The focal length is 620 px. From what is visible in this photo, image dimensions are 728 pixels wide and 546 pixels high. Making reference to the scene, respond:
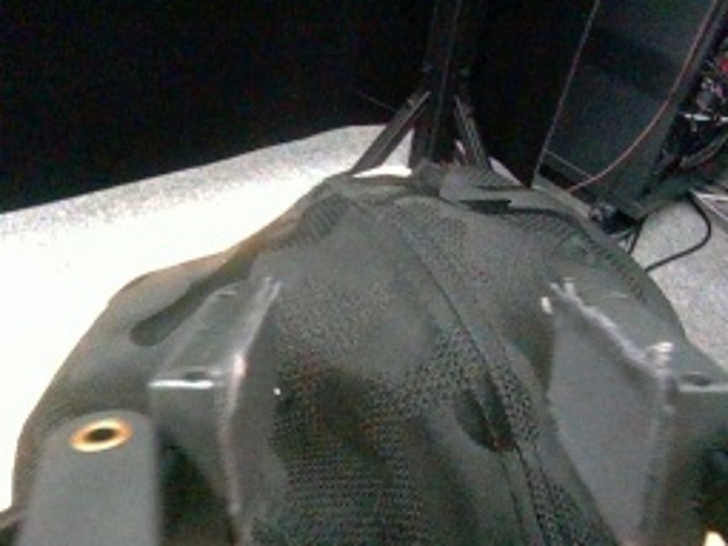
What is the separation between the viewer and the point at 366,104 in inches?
59.70

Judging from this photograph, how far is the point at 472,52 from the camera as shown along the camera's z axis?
5.067 ft

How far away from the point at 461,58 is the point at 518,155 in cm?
30.9

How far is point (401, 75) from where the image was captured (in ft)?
5.041

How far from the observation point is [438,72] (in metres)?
1.535

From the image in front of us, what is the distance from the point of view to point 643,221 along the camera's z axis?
1.748 metres

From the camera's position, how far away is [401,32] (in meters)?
1.455

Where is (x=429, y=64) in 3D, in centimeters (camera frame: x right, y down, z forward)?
(15.9, -50.7, 153.6)

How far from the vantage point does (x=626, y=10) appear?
53.85 inches

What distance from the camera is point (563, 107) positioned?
5.284 feet

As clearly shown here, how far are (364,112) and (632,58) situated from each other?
2.016ft

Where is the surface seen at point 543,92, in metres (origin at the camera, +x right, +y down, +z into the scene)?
(0.440, -0.440, 1.545)

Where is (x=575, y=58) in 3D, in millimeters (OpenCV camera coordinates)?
(487, -493, 1457)

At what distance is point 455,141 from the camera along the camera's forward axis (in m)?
1.661
